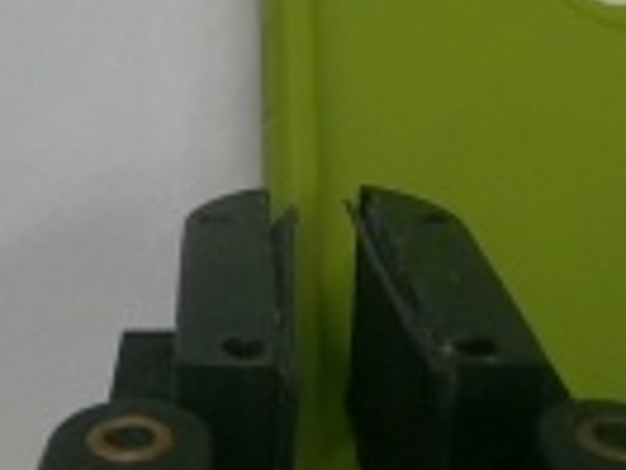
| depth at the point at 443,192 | 11.4 centimeters. |
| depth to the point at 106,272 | 11.5 centimeters. |
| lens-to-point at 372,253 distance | 8.7 centimeters. |
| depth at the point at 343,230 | 11.0 centimeters. |
